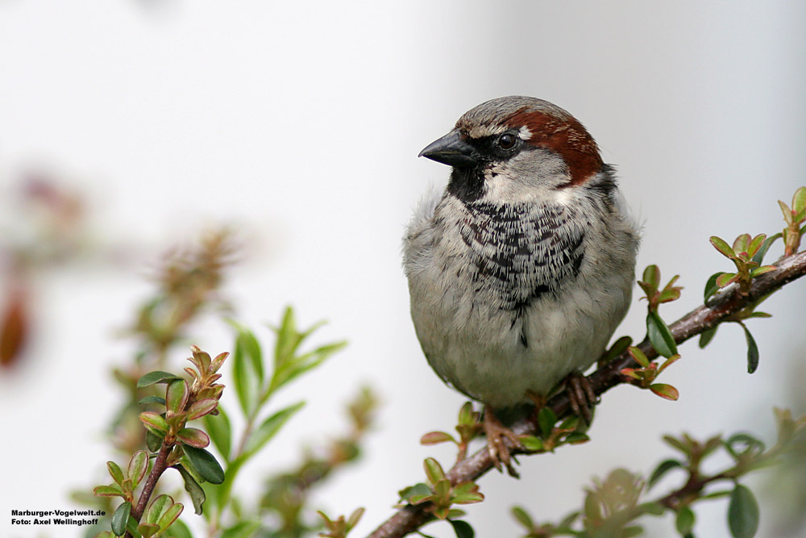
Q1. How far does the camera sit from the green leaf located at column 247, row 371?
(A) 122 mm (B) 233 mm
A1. B

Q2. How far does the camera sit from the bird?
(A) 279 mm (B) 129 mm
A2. A

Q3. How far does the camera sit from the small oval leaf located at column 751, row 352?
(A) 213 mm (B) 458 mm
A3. A

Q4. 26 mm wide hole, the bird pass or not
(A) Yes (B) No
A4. B

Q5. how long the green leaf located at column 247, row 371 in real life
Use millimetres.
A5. 17 mm

